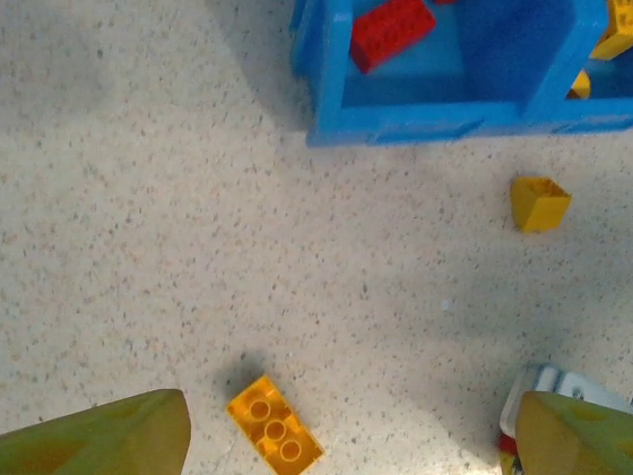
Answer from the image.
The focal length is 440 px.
[request] How much further along its pointing direction must the tool tip go to reach the level of the yellow brick @ (275, 426)? (Unit: mm) Leave out the unit.
[reply] 126
[request] In this wrist-cam shot, is the yellow brick @ (275, 426) on the left or the right side of the fingers?
[reply] left
[request] From the gripper's perspective, how far above or below its aim is the yellow brick @ (275, 426)? (Unit: mm)
[reply] down by 148
